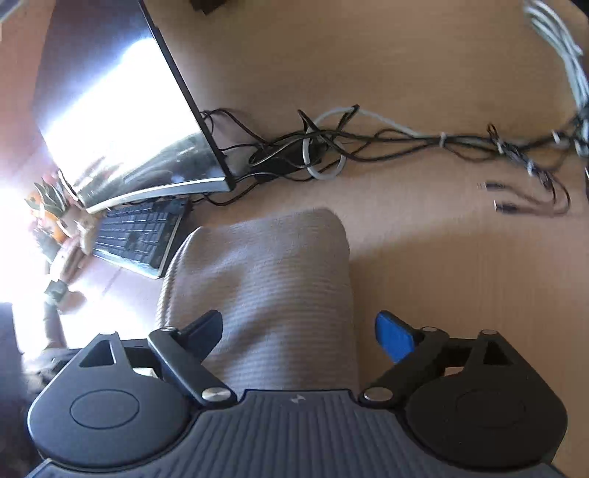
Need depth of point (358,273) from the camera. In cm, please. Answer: Its depth is about 24.1 centimetres.
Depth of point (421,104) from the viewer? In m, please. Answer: It's about 0.280 metres away.
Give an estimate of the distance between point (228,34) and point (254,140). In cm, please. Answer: Around 20.1 centimetres, point to point.
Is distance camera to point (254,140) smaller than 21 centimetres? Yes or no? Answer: No
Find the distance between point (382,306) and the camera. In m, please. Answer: Looks like 0.210 metres.
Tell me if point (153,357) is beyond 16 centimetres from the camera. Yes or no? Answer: No
